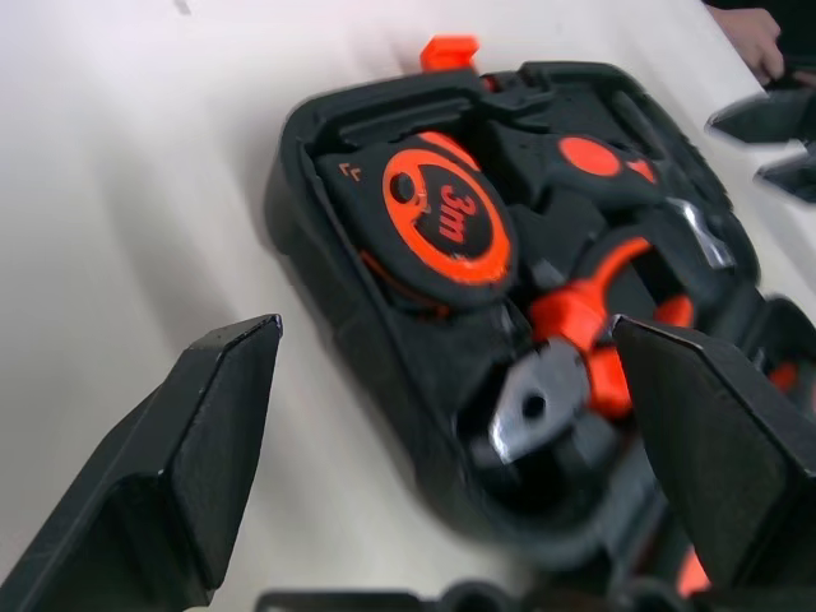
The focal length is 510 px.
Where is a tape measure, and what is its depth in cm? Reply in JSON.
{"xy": [417, 204], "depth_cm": 15.1}
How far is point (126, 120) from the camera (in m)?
0.143
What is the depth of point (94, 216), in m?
0.128
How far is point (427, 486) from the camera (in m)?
0.139
